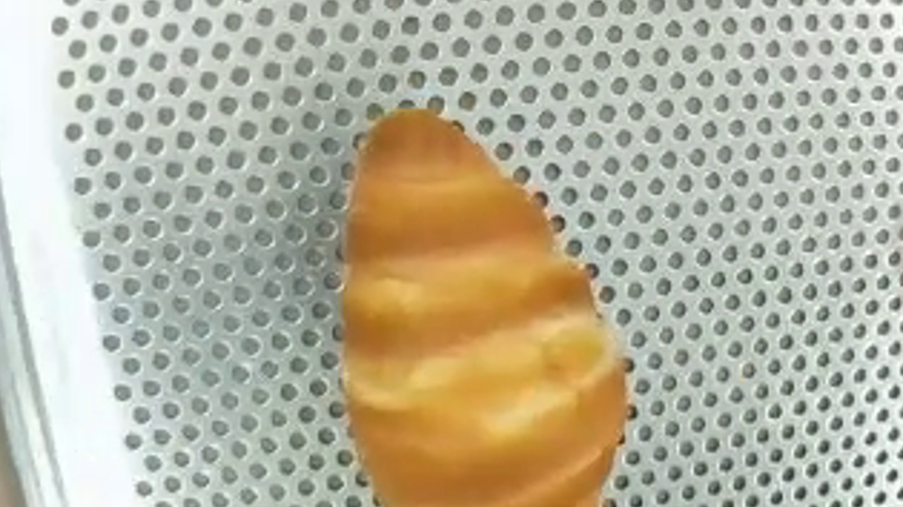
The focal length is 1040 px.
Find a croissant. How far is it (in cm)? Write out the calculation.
Pixel: (483, 353)
Edge pixels: (345, 386), (622, 376)
Size in the image = sqrt((622 - 345)^2 + (386 - 376)^2) = 277 px
Real size ≈ 6.7 cm
Distance from the camera = focal length * real size / size in the image = 1040 * 6.7 / 277 = 25.2 cm
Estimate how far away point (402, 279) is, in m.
0.233
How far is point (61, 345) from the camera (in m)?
0.259
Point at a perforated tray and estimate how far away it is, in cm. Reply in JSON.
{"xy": [735, 38], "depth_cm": 26.5}
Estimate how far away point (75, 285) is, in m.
0.255
